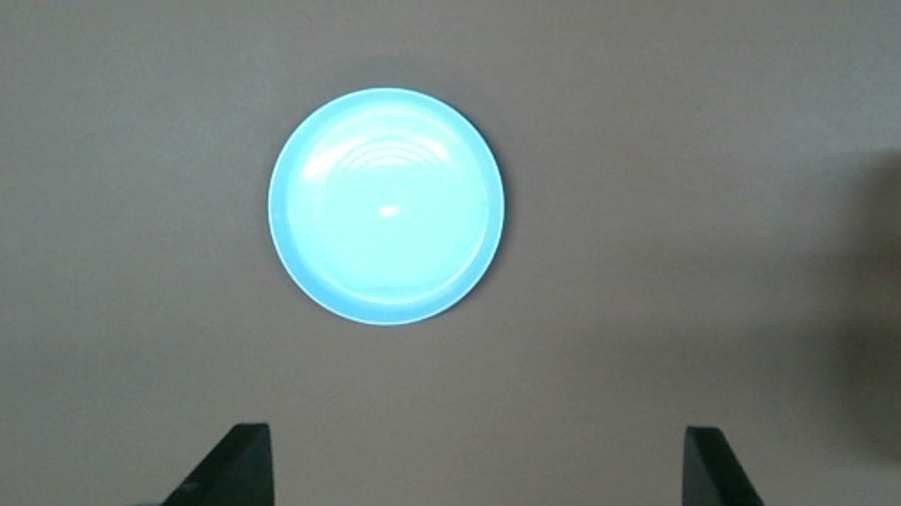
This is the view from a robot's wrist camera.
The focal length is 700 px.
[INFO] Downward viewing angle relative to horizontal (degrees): 82°
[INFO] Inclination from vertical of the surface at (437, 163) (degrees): 87°
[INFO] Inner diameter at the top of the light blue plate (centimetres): 17.4 centimeters
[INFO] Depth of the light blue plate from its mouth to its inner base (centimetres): 1.2 centimeters
